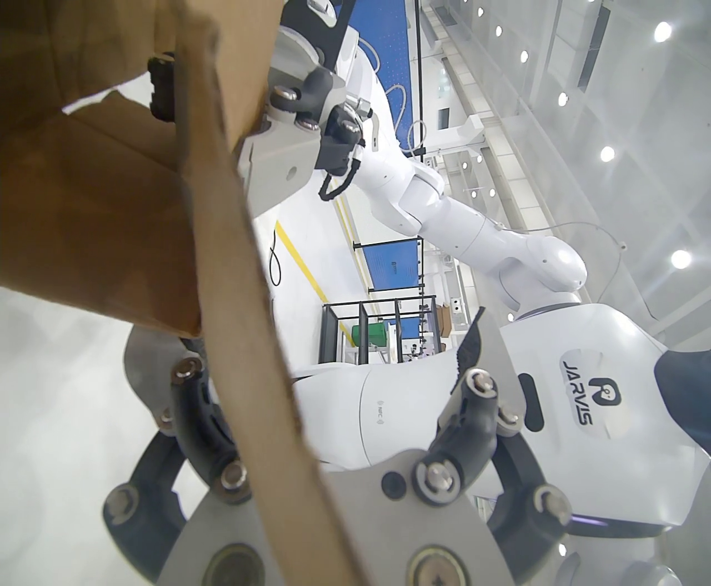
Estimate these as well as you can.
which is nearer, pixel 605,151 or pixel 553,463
The closer one is pixel 553,463.
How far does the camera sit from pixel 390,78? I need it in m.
2.32 meters or so.
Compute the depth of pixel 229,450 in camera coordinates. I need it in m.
Its depth is about 0.07 meters.
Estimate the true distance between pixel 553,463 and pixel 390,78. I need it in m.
It comes to 2.99 meters.
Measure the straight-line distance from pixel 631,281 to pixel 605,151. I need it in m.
Just about 1.69 meters.
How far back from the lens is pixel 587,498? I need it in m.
Somewhere near 0.26 meters.
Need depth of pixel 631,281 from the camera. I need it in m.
It's about 2.96 meters away.
